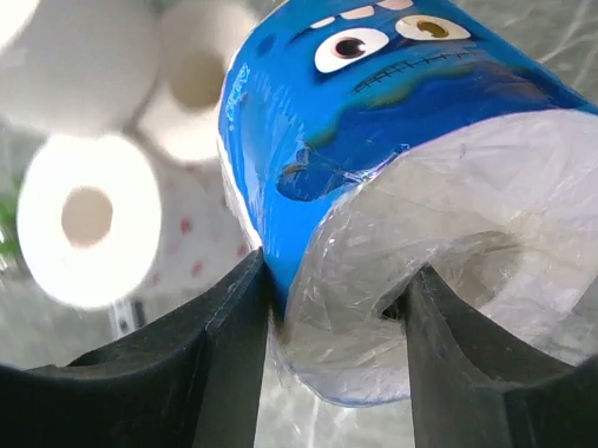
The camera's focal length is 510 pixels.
(1) what is distance between the spot at pixel (x=326, y=90) and the spot at pixel (x=7, y=169)
I need it in cm. No need to be exact.
Solution: I'd say 48 cm.
(2) what is distance between the spot at pixel (x=109, y=4) and the spot at pixel (x=106, y=160)
I need it in cm. No need to be exact.
Solution: I'd say 9 cm.
(3) what is distance between the spot at pixel (x=383, y=209) and the spot at pixel (x=188, y=12)
I need it in cm. No need to be exact.
Solution: I'd say 26 cm.
(4) Along the viewing direction, how far away is the spot at pixel (x=106, y=160), in cm? No need to be exact.
Solution: That's 32 cm.
